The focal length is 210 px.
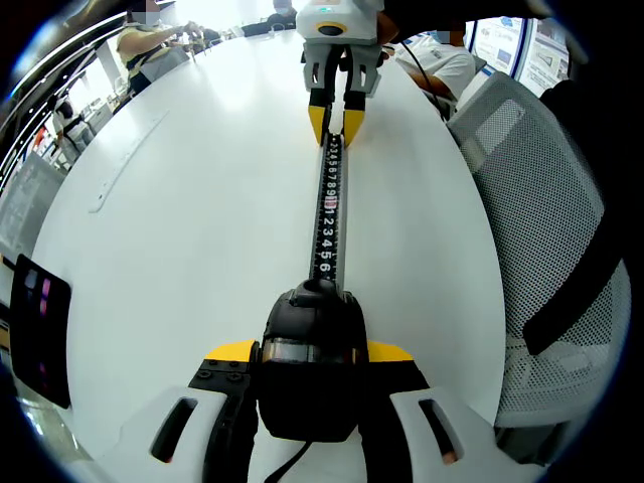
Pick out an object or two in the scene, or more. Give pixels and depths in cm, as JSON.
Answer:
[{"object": "black tape measure", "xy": [307, 363], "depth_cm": 7.2}]

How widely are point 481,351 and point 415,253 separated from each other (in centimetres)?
12.4

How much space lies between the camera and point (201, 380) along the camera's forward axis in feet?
0.212

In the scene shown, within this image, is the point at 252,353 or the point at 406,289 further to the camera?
the point at 406,289

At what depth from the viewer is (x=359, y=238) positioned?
19.0 cm

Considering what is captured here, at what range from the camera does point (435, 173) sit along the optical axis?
22.4 cm

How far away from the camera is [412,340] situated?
151 millimetres

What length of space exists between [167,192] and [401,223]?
0.287 meters

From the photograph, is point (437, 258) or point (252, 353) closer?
point (252, 353)

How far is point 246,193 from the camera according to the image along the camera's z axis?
0.217m

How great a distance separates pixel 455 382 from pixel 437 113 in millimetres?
406

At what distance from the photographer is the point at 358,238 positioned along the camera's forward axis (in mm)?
190

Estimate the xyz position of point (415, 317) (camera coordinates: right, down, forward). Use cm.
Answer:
(8.3, 6.1, 15.9)

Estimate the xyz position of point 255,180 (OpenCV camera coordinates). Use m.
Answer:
(-0.069, -0.073, 0.225)

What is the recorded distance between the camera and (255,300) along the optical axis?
0.554 ft

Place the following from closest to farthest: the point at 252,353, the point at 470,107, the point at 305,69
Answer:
1. the point at 252,353
2. the point at 305,69
3. the point at 470,107

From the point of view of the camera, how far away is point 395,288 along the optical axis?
17.0cm

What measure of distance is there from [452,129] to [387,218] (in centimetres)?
24.4
